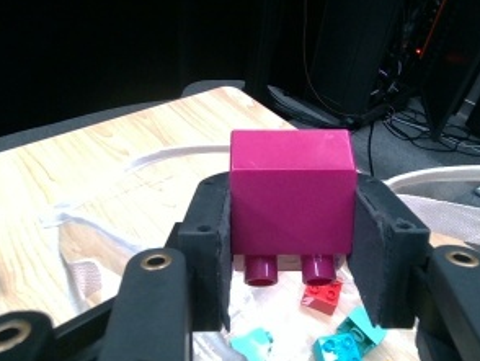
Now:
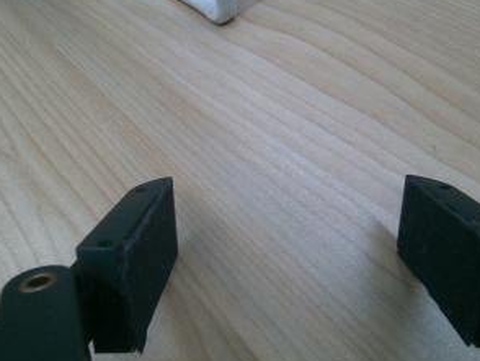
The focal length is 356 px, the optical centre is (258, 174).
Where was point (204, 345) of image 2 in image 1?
out of view
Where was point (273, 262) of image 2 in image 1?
out of view
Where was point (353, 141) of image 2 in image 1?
out of view
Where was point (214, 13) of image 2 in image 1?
out of view
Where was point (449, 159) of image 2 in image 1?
out of view
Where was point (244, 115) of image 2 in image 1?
out of view
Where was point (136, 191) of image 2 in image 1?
on the gripper
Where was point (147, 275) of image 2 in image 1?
on the gripper
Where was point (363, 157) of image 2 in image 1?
out of view
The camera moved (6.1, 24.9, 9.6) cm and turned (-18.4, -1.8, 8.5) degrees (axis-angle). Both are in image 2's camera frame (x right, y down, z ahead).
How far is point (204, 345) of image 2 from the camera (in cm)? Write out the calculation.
In image 1: out of view, so can't triangulate
Depth by eye ≈ 9.2 cm
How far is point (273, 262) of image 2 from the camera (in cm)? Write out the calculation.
In image 1: out of view, so can't triangulate
Depth by eye ≈ 10.3 cm
